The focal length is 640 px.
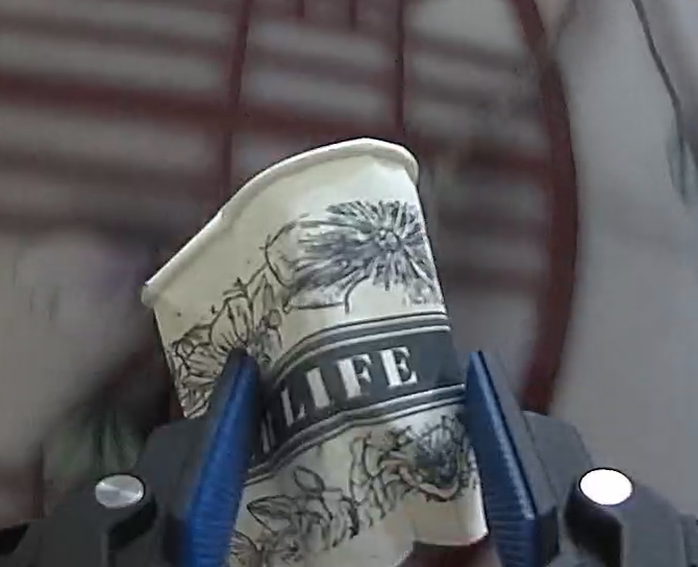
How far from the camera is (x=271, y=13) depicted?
181mm

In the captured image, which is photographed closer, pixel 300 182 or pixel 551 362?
pixel 300 182

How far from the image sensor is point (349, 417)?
109 mm

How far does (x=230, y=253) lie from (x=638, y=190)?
6.05 inches

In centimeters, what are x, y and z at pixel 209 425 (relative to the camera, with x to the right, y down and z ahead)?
(-2.2, 2.2, 9.7)

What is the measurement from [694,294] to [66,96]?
0.713 ft

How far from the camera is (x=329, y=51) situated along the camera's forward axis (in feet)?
0.605

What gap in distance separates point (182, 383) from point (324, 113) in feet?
0.286

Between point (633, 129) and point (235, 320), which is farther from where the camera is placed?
point (633, 129)

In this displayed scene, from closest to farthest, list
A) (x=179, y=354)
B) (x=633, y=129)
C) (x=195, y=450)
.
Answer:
1. (x=195, y=450)
2. (x=179, y=354)
3. (x=633, y=129)

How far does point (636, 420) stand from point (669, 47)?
6.06 inches

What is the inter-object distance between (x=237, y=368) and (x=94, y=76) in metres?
0.101

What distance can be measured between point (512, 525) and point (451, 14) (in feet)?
0.565

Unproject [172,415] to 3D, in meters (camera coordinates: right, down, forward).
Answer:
(-0.044, 0.034, 0.154)

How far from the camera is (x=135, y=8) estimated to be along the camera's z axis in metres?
0.169

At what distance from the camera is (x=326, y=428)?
0.359 feet

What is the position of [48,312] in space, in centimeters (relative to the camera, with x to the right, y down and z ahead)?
(-7.5, 0.9, 14.9)

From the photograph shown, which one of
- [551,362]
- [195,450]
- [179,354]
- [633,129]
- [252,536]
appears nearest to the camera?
[195,450]

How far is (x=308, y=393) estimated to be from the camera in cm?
11.1

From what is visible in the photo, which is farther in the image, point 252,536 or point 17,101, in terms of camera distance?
point 17,101

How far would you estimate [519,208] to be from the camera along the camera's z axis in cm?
19.4

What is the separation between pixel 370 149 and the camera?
0.419 ft

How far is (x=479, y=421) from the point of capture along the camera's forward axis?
0.343 feet
